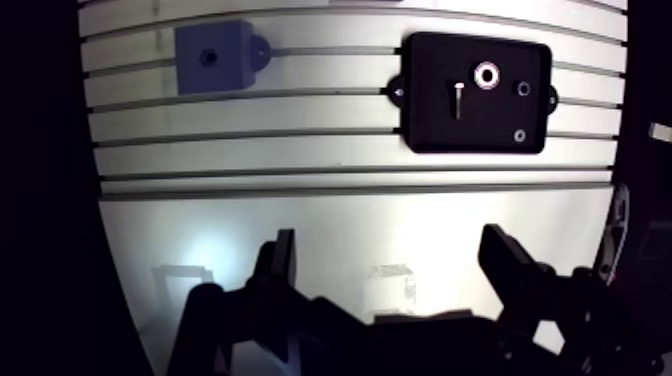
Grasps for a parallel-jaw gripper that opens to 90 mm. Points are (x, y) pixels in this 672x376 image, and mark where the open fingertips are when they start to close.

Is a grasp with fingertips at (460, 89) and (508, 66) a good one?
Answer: No

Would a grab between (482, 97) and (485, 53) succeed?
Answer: Yes

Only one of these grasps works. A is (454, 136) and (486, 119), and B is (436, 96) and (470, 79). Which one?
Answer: B

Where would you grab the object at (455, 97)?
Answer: [[441, 91], [468, 88]]

